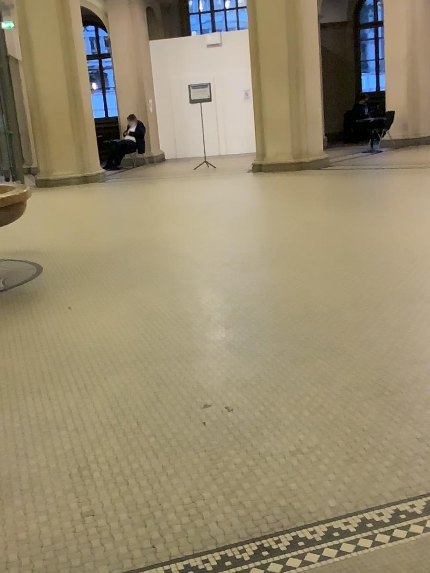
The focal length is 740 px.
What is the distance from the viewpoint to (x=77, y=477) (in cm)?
295

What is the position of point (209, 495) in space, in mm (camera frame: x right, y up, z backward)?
(-20, -772, -2752)

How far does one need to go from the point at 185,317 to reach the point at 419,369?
1721mm

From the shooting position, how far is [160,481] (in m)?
2.88

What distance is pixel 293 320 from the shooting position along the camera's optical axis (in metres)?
4.69

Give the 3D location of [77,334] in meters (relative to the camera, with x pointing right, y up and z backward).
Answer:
(-0.89, -0.31, -4.77)

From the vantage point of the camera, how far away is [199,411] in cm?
350

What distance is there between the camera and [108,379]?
3988 millimetres

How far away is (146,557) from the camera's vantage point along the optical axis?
240 centimetres

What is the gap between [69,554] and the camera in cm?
244

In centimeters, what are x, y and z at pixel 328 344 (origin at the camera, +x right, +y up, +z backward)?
(64, -33, -422)

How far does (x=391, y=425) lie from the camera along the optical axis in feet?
10.4

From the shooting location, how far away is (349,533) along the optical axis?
95.9 inches
